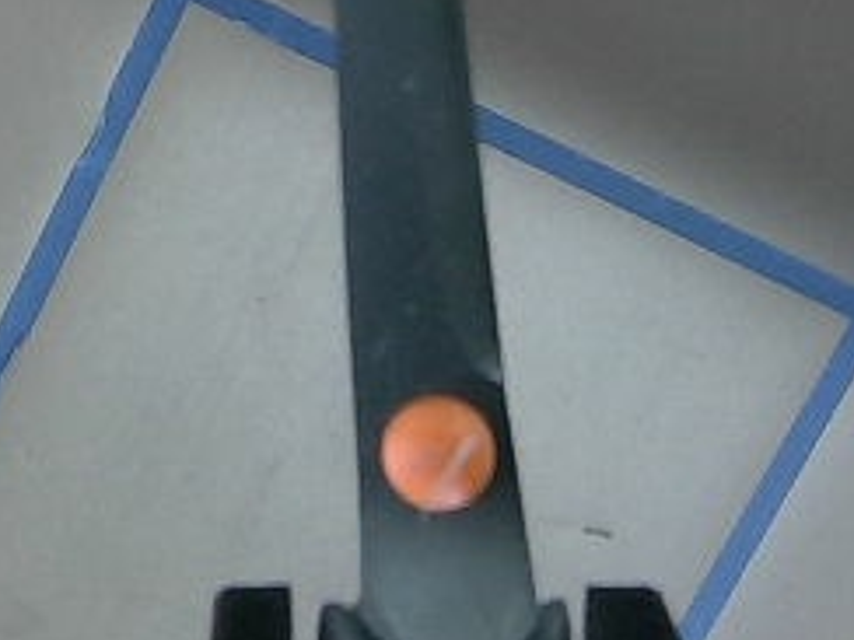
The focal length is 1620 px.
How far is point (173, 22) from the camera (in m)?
0.482
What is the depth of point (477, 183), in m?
0.157
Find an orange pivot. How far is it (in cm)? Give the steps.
Location: (435, 449)
Opposite edges: (439, 396), (439, 512)
Apparent size = 512 - 396 = 116 px
Physical size: about 1.0 cm
Depth = focal length * physical size / apparent size = 1620 * 1.0 / 116 = 14.0 cm
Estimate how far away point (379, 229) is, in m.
0.155
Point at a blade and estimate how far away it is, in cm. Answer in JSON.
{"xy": [446, 575], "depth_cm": 14.3}
